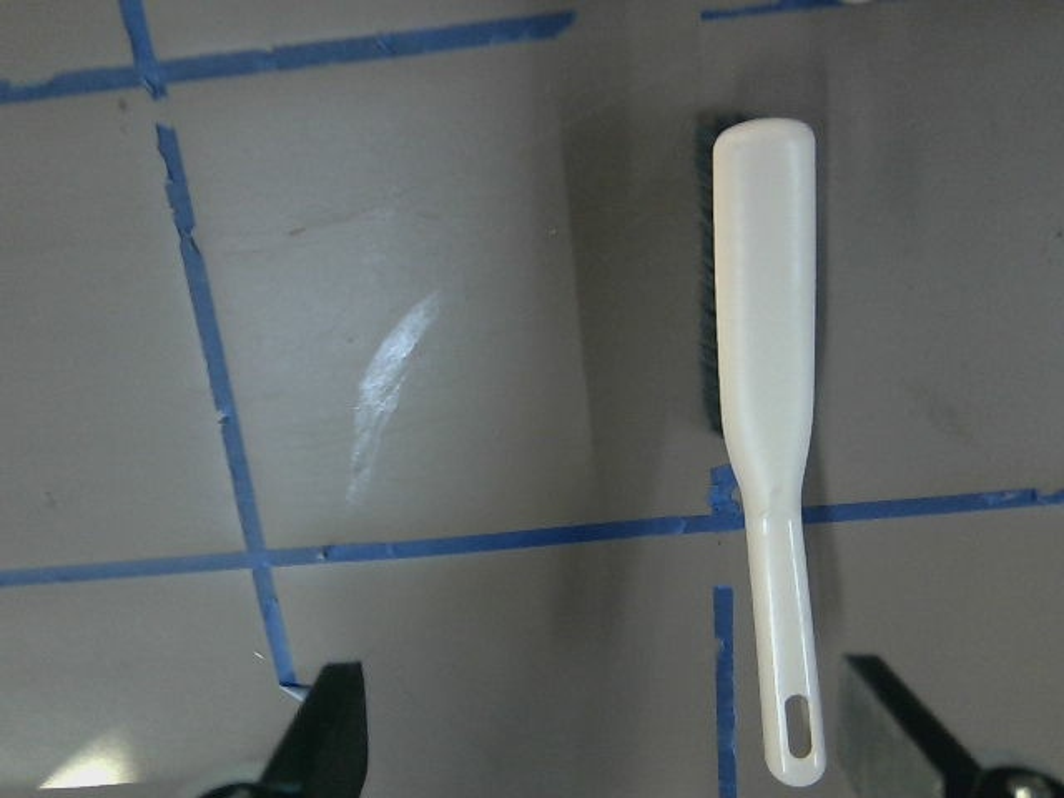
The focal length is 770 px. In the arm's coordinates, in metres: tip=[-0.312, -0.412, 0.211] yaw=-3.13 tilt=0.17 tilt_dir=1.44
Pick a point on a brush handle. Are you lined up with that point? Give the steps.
Brush handle: pixel (762, 158)
Going straight down, the gripper lands at: (574, 395)
Offset right in the image ~ 0.069 m
Offset up in the image ~ 0.106 m
Image right, in the arm's axes = (cos(yaw), sin(yaw)) = (cos(-3.13), sin(-3.13)) = (-1.000, -0.012)
Image up, in the arm's axes = (-sin(yaw), cos(yaw)) = (0.012, -1.000)
Move = offset right * image right + offset up * image up = 0.069 * (-1.000, -0.012) + 0.106 * (0.012, -1.000) = (-0.068, -0.107) m
Target = tip + move = (-0.312, -0.412) + (-0.068, -0.107) = (-0.380, -0.519) m
Distance to move = sqrt((-0.068)**2 + (-0.107)**2) = 0.127 m
Lined up (within 0.02 m)? 0.127 >= 0.02, so no
